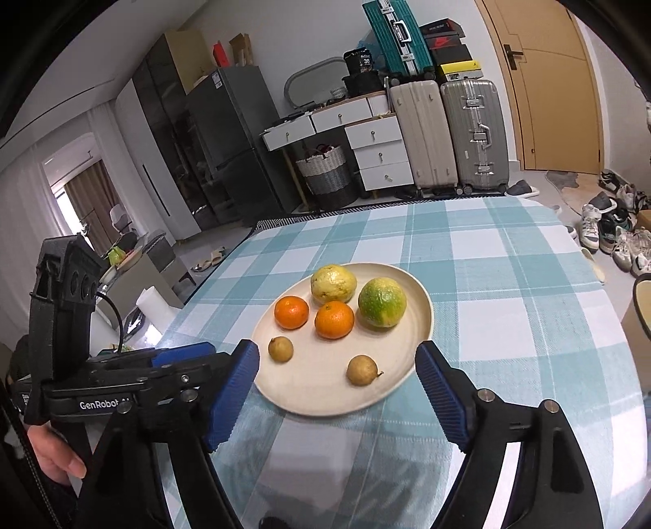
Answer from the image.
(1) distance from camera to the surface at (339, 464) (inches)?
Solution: About 6.2 inches from the camera.
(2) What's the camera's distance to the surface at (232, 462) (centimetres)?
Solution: Around 17.7 centimetres.
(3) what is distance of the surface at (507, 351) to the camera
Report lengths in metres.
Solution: 0.181 metres from the camera.
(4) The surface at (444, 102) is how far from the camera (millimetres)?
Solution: Around 1067 millimetres.
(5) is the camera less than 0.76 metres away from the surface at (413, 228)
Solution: yes
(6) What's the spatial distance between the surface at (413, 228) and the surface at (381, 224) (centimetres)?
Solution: Estimated: 6.4 centimetres.
